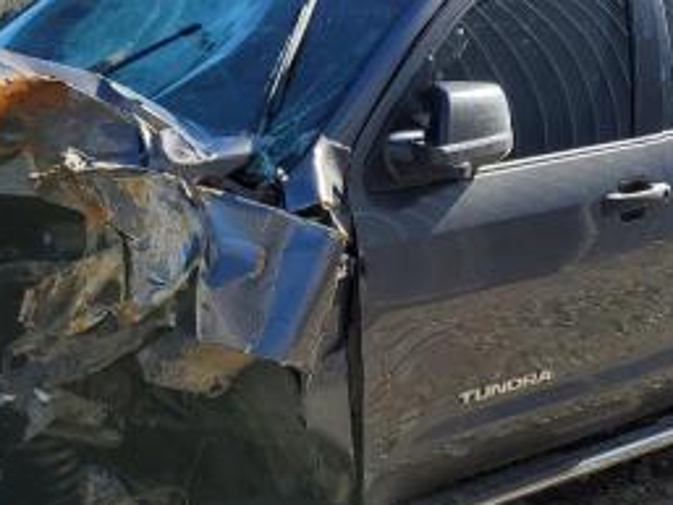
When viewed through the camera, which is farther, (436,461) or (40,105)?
(436,461)

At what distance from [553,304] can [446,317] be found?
1.49 feet

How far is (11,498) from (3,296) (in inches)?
18.8

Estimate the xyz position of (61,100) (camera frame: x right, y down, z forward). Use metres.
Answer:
(-0.58, -0.32, 2.92)

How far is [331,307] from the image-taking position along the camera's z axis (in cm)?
312

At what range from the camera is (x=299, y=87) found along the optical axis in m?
3.57

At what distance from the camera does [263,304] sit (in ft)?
9.65

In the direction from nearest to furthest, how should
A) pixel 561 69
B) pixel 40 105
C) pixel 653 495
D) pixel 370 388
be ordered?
pixel 40 105 → pixel 370 388 → pixel 561 69 → pixel 653 495

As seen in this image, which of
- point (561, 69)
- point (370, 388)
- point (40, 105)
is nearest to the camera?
point (40, 105)

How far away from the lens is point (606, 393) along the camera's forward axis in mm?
4210

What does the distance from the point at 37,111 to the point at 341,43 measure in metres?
1.02

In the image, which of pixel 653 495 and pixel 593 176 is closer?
pixel 593 176

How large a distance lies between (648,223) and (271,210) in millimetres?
1577

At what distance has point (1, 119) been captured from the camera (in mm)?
2885

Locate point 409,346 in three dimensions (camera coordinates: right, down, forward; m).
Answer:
(0.18, 0.24, 3.51)

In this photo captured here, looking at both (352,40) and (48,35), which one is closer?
(352,40)

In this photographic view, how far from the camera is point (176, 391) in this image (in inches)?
130

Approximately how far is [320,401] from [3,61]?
1.08 m

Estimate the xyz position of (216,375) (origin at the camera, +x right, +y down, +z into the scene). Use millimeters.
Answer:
(-274, 280, 3137)

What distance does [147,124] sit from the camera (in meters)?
3.01

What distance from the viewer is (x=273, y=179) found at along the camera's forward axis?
3256mm

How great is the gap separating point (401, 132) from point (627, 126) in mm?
995

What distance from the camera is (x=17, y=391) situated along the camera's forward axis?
9.62 ft
